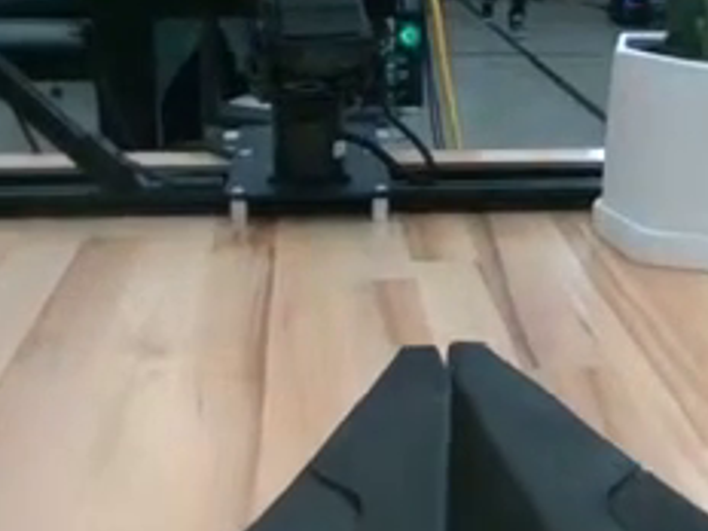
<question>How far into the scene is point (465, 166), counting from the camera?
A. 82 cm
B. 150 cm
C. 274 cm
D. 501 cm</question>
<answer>A. 82 cm</answer>
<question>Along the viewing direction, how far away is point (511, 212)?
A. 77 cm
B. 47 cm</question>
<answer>A. 77 cm</answer>
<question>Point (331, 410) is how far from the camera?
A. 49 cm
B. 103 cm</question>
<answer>A. 49 cm</answer>
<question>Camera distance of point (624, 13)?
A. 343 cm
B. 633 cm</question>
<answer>B. 633 cm</answer>
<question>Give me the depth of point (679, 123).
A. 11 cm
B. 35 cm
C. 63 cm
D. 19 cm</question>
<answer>C. 63 cm</answer>
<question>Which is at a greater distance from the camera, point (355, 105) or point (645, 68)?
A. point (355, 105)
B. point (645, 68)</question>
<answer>A. point (355, 105)</answer>
